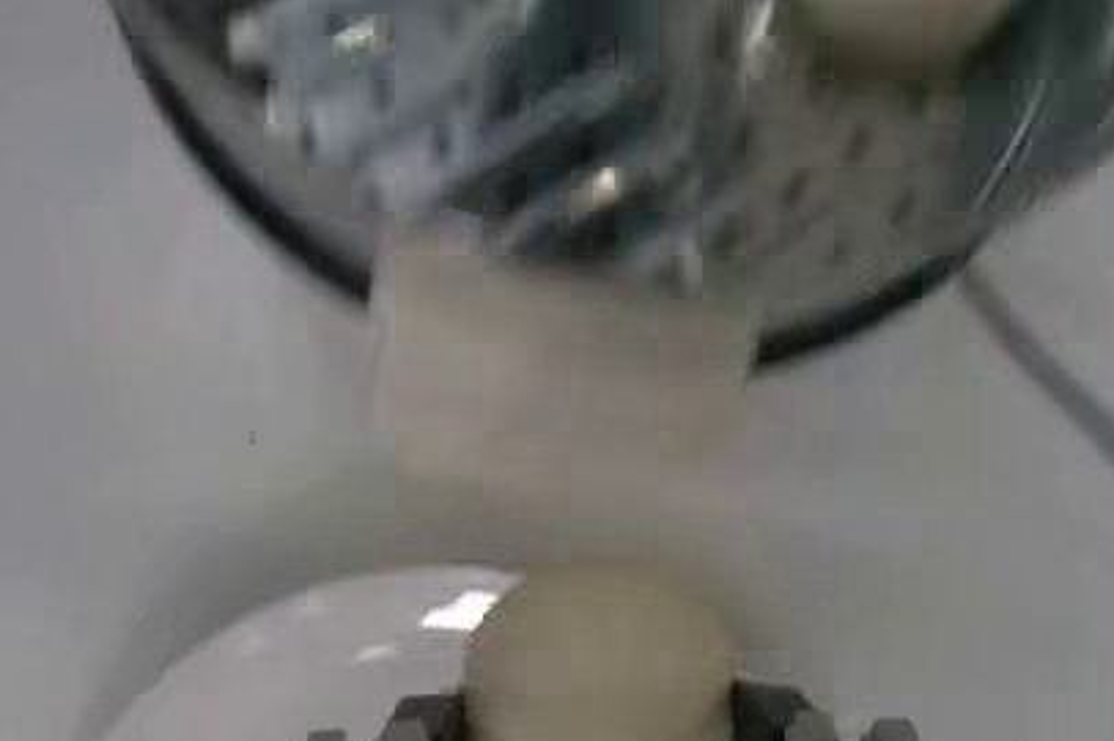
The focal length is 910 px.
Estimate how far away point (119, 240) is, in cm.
40.3
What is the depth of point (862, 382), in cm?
42.9
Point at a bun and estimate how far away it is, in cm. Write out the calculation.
Location: (599, 668)
Edges: (465, 677), (733, 677)
Apparent size = 733 - 465 = 268 px
Real size ≈ 6.8 cm
Distance from the camera = focal length × real size / apparent size = 910 × 6.8 / 268 = 23.1 cm
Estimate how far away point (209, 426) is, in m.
0.397
